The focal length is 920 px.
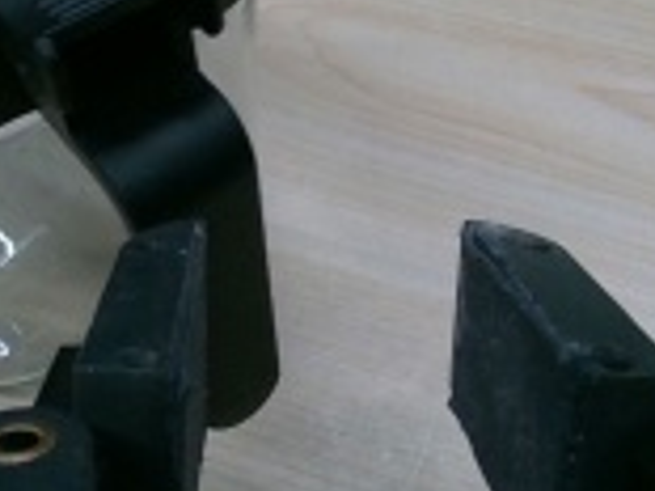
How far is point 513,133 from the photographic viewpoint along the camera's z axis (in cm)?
21.4

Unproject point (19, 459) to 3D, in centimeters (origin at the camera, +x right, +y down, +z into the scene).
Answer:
(-2.3, 1.6, 6.6)

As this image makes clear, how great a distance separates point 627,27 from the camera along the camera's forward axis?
0.238 meters

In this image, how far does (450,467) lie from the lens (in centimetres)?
16.5

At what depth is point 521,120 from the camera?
0.216m

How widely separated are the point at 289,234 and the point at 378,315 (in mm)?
26

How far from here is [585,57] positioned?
0.230 metres

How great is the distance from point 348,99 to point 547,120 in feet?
0.151

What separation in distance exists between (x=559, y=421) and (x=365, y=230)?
121 millimetres

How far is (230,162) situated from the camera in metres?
0.103

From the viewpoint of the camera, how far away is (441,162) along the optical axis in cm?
20.8

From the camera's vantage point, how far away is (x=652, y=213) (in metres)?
0.202

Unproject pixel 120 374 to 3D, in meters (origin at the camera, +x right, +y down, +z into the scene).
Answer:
(-0.016, 0.010, 0.071)

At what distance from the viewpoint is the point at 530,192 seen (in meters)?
0.204

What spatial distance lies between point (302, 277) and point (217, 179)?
8.5 cm

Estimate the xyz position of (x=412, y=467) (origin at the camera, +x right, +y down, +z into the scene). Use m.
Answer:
(0.015, 0.039, 0.165)
